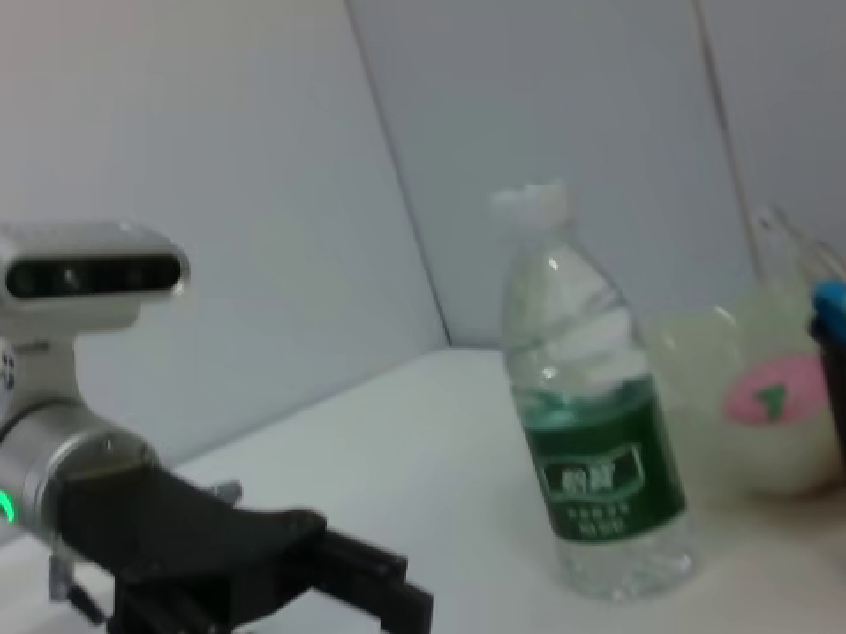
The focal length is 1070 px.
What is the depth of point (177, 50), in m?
0.90
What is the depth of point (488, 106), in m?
0.84
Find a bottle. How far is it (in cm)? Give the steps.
Location: (576, 361)
Endpoints: (526, 187), (642, 596)
Size in the image = √((642 - 526)² + (596 - 187)²) = 425 px
Actual size ≈ 18.0 cm
Distance = focal length · actual size / size in the image = 1070 · 18.0 / 425 = 45.3 cm
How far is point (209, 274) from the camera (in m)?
0.93
